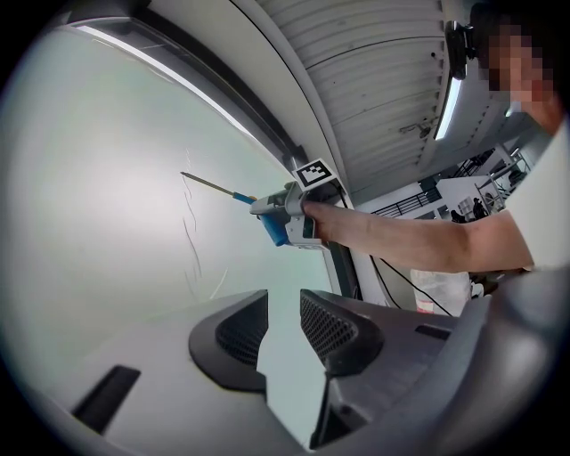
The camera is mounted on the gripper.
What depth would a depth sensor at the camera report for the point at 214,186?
29.1 cm
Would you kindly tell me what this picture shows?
It shows a person holding a grey and blue device with a thin stick-like tool up to a pale, marked surface, seen from a camera mounted on a gripper.
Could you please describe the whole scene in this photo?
A fisheye view looks past a gripper's dark, textured jaws towards a large pale panel with a few faint, wavy marks on it. On the right, a person with a blurred face and something strapped to their head reaches out an arm, holding a grey and blue device with a thin stick-like tool and a black-and-white square marker. Behind them is an indoor space with a ribbed ceiling, a bright strip light and some cluttered furniture.
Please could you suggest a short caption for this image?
A person holds a handheld device with a thin tool near a pale panel.
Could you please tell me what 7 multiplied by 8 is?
Seven multiplied by eight is 56.
